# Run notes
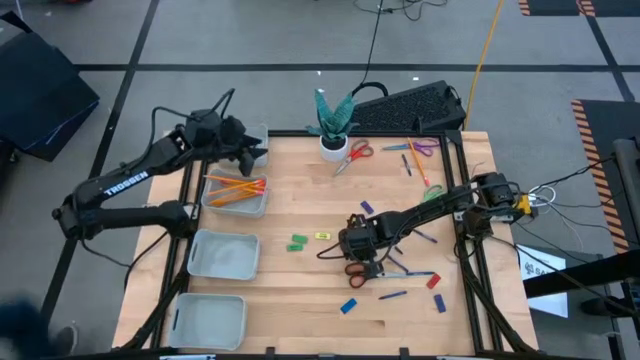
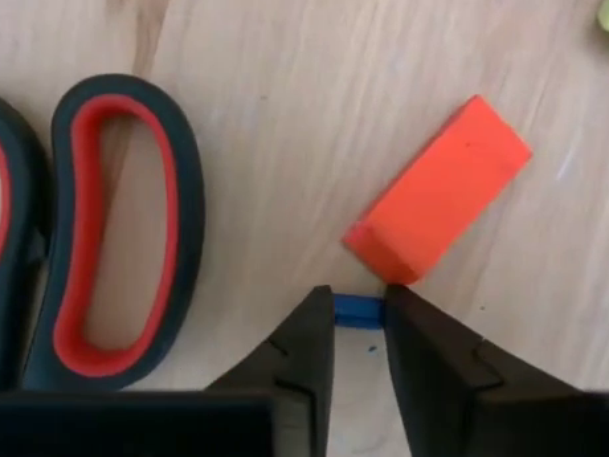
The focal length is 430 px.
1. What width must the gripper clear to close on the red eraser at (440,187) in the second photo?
About 2.0 cm
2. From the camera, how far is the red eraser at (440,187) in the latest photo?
About 9.7 cm
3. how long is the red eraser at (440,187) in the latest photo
About 4.5 cm
